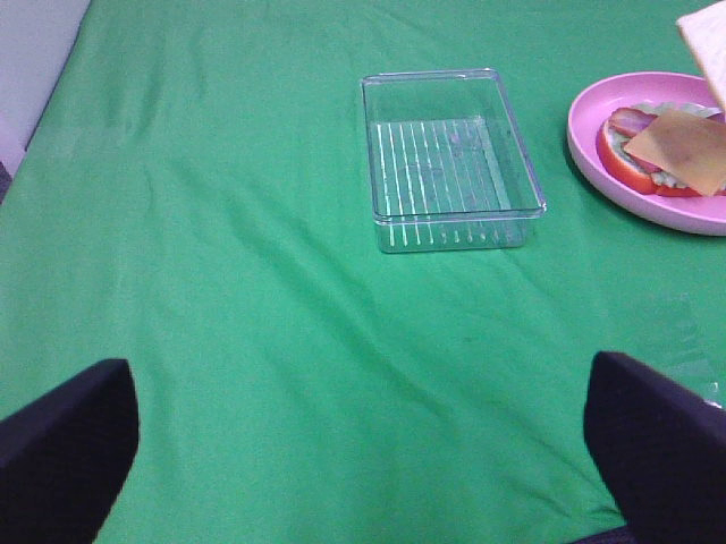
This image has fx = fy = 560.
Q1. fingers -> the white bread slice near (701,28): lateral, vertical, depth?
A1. right by 25.3 centimetres, up by 7.5 centimetres, forward by 33.6 centimetres

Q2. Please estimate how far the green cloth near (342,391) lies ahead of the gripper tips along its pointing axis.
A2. 22.2 centimetres

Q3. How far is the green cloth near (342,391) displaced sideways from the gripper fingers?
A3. left by 1.0 centimetres

